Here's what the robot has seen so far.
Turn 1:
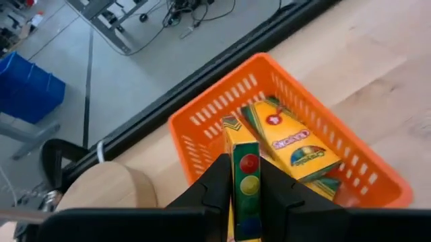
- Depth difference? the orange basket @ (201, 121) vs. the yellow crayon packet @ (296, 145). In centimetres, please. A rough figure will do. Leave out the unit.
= 5
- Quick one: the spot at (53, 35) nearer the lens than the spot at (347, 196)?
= no
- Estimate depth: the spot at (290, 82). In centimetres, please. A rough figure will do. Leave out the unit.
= 17
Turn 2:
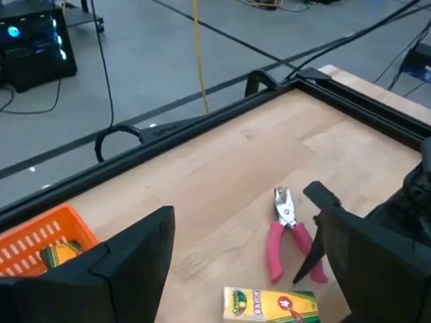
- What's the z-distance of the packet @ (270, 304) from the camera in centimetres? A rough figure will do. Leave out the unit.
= 29
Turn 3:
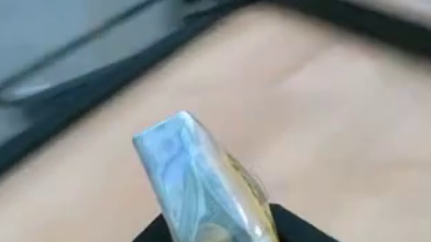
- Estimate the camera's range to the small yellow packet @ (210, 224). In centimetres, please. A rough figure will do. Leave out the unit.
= 8
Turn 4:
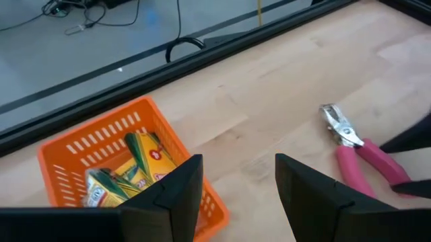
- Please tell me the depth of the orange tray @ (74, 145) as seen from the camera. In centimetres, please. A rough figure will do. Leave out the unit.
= 22
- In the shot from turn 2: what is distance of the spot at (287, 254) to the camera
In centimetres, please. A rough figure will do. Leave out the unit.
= 35
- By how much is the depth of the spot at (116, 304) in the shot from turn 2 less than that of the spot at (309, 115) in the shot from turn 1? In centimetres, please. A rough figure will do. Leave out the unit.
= 11
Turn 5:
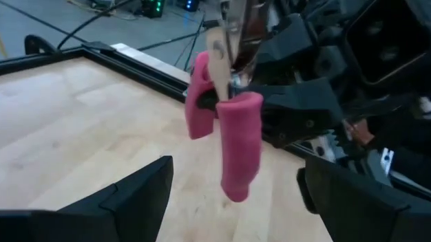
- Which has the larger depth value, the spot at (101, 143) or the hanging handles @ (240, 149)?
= spot at (101, 143)
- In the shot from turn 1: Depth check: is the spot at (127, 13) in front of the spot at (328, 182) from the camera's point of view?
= no
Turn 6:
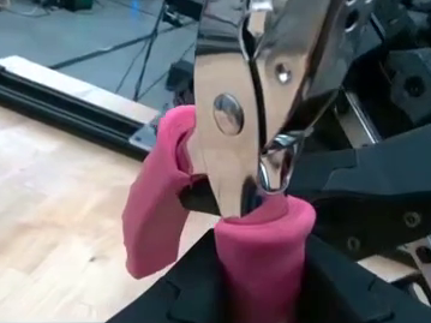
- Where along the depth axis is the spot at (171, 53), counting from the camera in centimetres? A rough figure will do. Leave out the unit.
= 397
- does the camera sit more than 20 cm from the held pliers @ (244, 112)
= no
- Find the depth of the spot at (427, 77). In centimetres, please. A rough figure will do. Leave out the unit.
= 13
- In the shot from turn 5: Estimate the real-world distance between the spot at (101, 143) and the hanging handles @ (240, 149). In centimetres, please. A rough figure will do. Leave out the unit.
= 32
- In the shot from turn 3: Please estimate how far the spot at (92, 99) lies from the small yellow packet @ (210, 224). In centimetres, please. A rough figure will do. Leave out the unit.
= 39
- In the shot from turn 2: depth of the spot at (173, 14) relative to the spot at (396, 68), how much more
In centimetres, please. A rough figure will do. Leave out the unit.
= 71
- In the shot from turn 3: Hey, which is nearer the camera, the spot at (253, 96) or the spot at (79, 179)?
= spot at (79, 179)
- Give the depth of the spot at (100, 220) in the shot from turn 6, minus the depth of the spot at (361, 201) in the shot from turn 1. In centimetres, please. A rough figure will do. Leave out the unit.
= 25
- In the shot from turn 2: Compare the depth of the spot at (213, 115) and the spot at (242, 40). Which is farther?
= spot at (242, 40)
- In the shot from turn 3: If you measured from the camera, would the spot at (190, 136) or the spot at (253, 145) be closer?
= spot at (190, 136)
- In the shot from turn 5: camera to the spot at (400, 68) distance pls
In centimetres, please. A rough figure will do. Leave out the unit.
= 12
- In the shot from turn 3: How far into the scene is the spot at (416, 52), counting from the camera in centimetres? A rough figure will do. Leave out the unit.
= 55
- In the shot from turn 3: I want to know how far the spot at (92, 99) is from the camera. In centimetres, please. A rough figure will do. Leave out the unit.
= 44
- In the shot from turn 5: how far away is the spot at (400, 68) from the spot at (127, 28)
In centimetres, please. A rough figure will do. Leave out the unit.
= 400
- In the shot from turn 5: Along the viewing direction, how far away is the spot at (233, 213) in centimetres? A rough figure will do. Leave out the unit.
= 33
